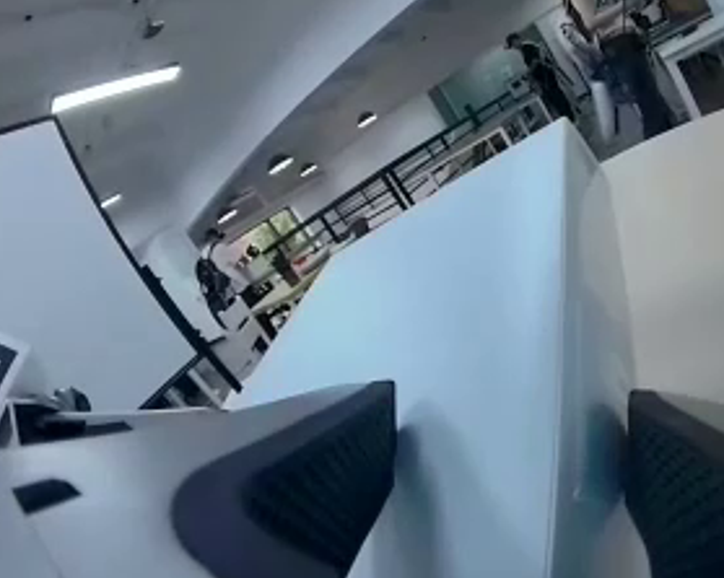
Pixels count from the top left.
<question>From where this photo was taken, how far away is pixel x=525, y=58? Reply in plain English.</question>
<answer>Pixel x=525, y=58 has a depth from the camera of 4.34 m.</answer>
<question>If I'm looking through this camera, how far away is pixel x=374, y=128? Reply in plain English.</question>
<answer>Pixel x=374, y=128 sits 4.95 m from the camera.</answer>
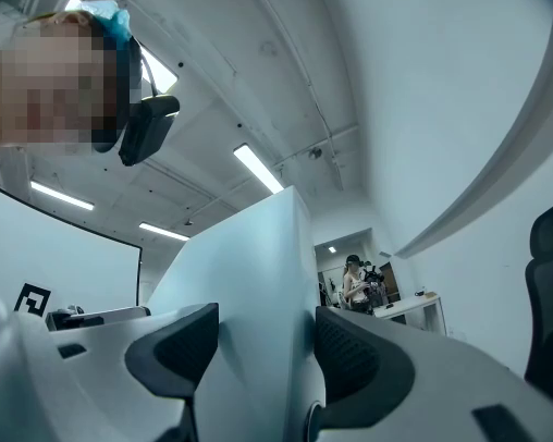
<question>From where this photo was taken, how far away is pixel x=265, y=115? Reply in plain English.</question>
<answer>Pixel x=265, y=115 has a depth from the camera of 1.97 m.</answer>
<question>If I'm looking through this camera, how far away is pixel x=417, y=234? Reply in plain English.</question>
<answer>Pixel x=417, y=234 sits 1.44 m from the camera.</answer>
